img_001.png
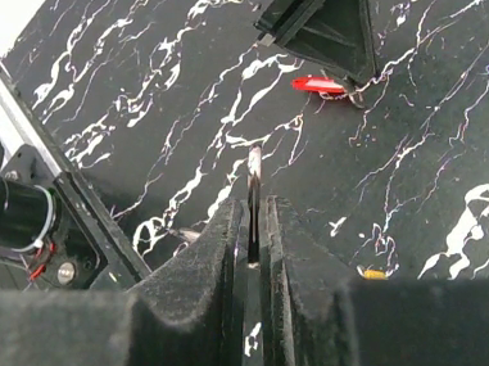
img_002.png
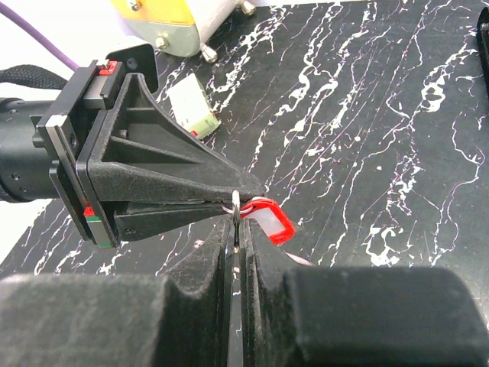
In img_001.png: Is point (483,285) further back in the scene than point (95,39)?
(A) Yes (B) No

(B) No

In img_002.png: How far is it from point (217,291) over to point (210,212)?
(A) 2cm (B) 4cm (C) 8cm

(C) 8cm

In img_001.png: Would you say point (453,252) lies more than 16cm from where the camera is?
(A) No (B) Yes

(B) Yes

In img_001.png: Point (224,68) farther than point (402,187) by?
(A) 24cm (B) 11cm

(B) 11cm

